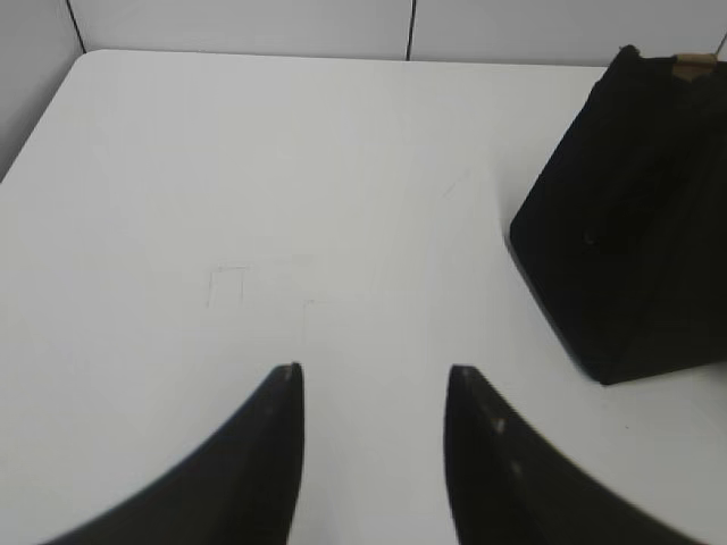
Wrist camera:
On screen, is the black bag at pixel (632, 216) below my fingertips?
No.

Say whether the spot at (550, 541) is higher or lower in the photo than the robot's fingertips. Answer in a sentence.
In the photo, the spot at (550, 541) appears lower than the robot's fingertips.

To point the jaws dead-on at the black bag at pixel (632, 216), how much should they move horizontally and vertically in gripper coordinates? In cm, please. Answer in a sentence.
The alignment correction needed for the black bag at pixel (632, 216) in the gripper's frame is 17.1 cm right and 3.6 cm down.

